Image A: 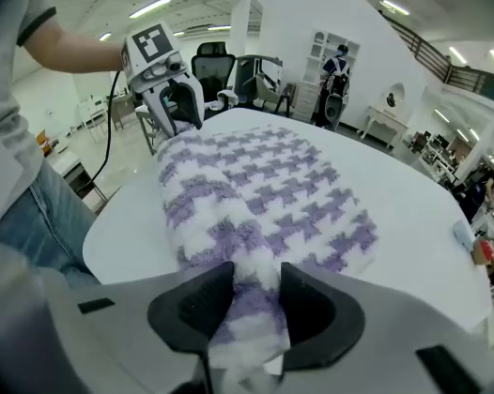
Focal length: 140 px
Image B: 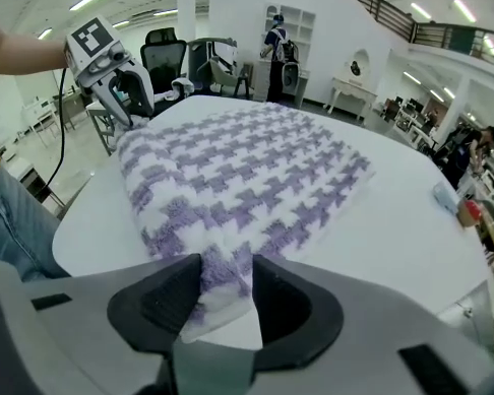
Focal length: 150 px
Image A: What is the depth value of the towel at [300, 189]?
21.7 cm from the camera.
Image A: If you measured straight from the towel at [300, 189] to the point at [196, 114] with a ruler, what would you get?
Around 23.2 cm, point to point.
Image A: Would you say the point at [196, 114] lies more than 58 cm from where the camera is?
No.
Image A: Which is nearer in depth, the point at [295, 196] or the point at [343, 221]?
It's the point at [343, 221].
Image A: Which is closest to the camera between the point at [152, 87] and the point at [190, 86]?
It's the point at [152, 87].
